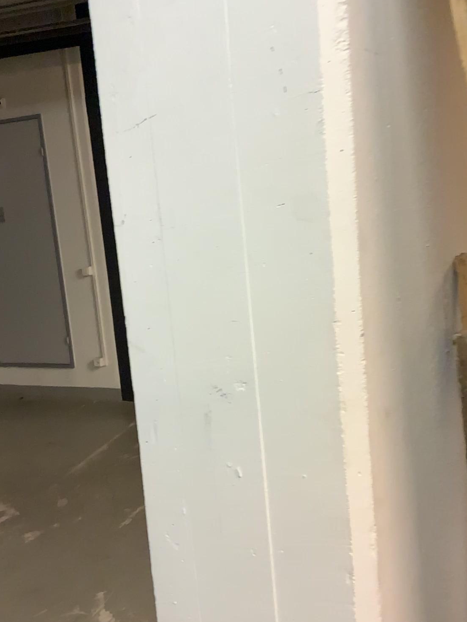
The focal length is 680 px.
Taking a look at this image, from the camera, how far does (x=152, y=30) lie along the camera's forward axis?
2.80ft

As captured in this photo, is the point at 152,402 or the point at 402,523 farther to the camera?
the point at 152,402

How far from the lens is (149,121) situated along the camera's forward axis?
88 cm

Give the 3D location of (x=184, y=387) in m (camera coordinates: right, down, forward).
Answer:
(-0.07, 0.10, 0.93)

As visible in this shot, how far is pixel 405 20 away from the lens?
0.82 m

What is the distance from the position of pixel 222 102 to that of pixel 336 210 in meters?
0.20

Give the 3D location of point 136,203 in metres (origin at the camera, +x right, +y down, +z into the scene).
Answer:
(-0.13, -0.15, 0.92)

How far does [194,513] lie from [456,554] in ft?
1.32

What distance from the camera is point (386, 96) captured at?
781 mm

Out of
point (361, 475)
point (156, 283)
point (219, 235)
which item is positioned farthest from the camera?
point (156, 283)

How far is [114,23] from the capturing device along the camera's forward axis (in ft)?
2.96

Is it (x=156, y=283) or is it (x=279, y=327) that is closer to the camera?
(x=279, y=327)

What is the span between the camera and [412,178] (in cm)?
84

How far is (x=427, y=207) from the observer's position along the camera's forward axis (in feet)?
2.86

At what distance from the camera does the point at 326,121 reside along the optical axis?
716 millimetres

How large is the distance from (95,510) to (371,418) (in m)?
3.15

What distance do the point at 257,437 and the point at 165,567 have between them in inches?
12.3

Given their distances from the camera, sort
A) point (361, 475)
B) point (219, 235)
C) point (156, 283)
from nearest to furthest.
point (361, 475) < point (219, 235) < point (156, 283)

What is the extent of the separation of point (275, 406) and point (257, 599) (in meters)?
0.28

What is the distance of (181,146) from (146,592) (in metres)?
2.40

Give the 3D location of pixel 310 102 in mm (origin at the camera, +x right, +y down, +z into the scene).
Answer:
(83, -223, 721)

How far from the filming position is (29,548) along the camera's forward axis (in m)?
3.30
